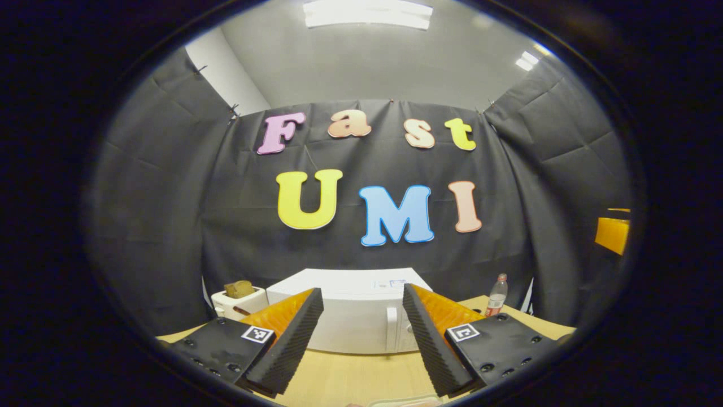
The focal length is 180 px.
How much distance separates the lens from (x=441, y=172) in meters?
0.95

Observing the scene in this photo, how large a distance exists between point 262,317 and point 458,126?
141.7cm

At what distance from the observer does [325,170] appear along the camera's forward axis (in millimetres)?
925

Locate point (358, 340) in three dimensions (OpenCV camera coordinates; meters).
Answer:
(-0.010, 0.410, 0.363)

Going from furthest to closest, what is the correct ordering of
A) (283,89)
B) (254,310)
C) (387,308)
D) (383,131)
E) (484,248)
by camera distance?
1. (283,89)
2. (383,131)
3. (484,248)
4. (254,310)
5. (387,308)

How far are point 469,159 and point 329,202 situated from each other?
0.92 m

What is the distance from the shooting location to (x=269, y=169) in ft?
3.00

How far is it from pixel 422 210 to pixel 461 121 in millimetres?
857

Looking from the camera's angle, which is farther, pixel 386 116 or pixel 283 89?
pixel 283 89

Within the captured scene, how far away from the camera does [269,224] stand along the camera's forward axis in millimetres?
831

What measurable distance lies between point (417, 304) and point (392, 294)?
344 mm

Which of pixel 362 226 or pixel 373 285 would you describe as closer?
pixel 373 285

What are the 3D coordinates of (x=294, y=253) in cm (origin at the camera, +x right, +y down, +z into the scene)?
(-33.1, 25.6, 81.7)

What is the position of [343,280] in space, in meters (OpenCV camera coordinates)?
(-0.061, 0.273, 0.553)

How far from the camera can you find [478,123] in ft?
3.45

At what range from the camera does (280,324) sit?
8.0 centimetres

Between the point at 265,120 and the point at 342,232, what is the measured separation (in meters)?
1.04

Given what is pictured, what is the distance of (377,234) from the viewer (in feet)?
2.85

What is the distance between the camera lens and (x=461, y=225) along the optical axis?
86.8 centimetres

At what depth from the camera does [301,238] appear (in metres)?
0.84

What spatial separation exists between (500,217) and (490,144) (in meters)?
0.60

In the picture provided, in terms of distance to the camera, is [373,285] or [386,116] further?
[386,116]

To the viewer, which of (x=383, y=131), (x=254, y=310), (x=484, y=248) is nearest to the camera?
(x=254, y=310)
